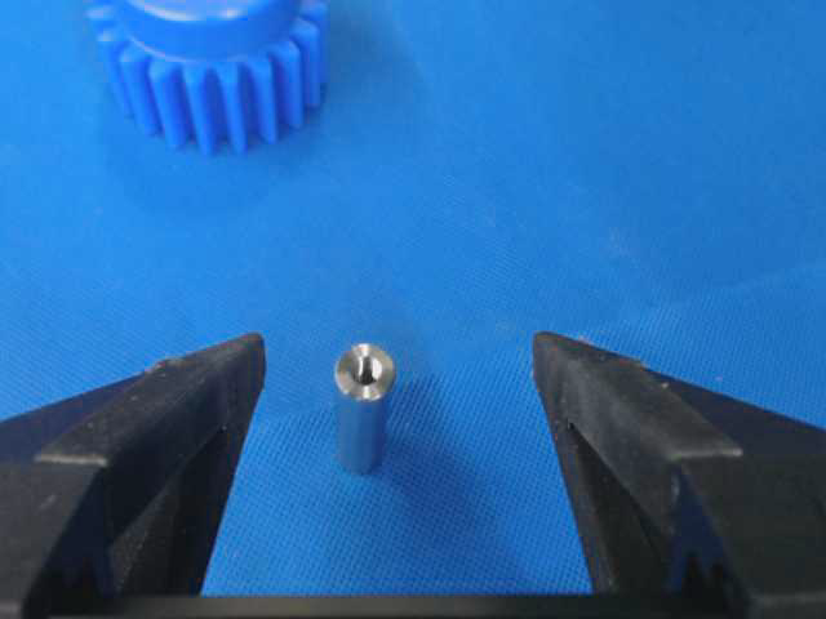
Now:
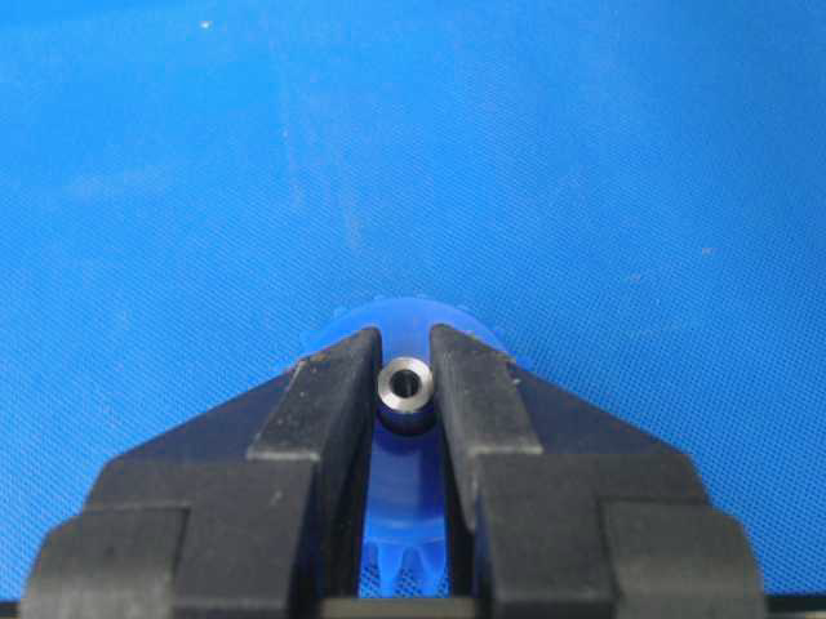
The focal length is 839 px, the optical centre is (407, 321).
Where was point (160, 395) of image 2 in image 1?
[20, 35]
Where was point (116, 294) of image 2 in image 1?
out of view
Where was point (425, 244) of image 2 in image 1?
out of view
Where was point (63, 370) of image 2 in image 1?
out of view
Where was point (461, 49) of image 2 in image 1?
out of view
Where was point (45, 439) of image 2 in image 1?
out of view
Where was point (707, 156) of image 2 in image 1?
out of view
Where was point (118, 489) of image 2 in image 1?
on the gripper
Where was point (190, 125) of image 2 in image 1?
out of view
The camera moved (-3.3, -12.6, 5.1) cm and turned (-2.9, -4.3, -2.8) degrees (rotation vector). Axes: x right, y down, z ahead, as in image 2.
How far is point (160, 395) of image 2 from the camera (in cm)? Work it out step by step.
Match in image 1: (20, 35)
Lens distortion: small
Without the rotation = (20, 35) rotated by (2.9, 4.3, 2.8) degrees = (103, -21)
Parallax in y = -21 − 395 = -416 px
Pixels from centre = -21 − 321 = -342 px
Depth = (focal length × move down − pixels from centre × move ahead) ÷ parallax = (839 × (-12.6) − (-342) × 5.1) ÷ (-416) = (-10571.4 − (-1744.2)) ÷ (-416) = -8827.2 ÷ (-416) = 21.2 cm
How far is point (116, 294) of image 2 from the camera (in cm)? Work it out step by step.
Match in image 1: out of view, so can't triangulate
Depth ≈ 22.4 cm
